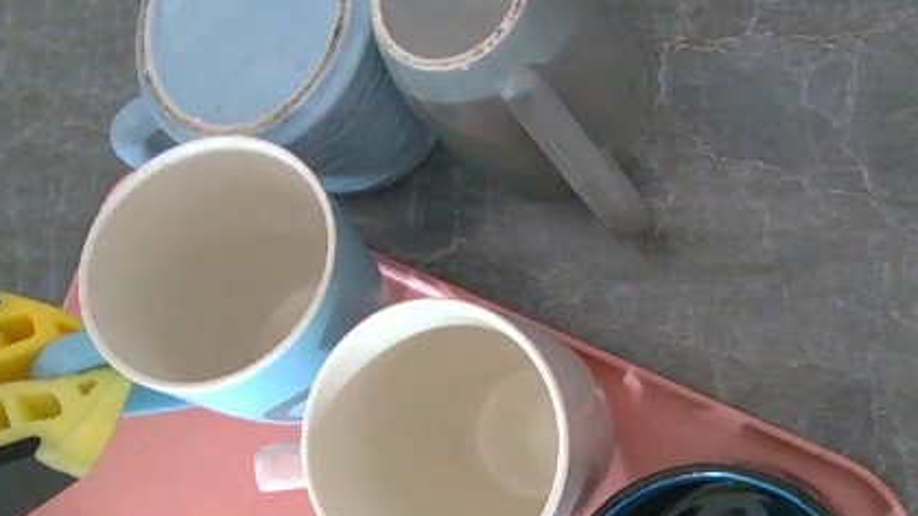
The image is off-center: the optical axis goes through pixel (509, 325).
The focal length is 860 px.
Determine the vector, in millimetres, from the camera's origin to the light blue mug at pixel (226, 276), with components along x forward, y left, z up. (297, 99, 17)
